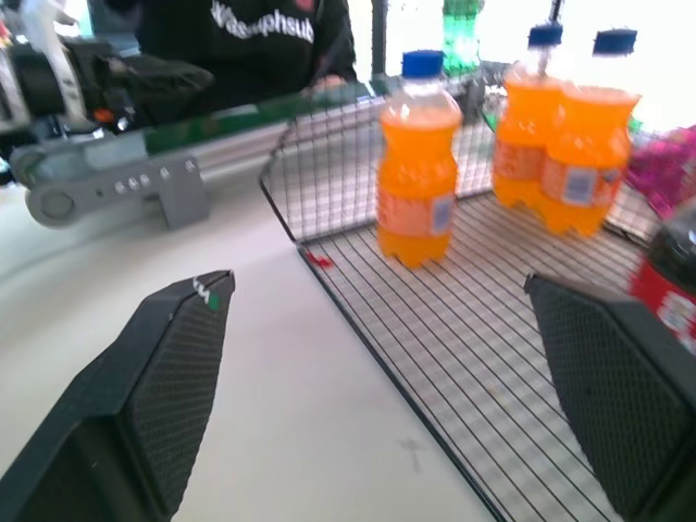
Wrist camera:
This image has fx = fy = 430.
From the viewpoint of this photo, the surface at (431, 200) is 12 inches away.
In terms of distance to the camera, between the surface at (101, 264) and the surface at (452, 414) the larger belongs to the surface at (101, 264).
The distance from the camera to the surface at (339, 297) comes out to 13 inches.
The distance from the surface at (51, 218) to the surface at (101, 264) is 2 inches.
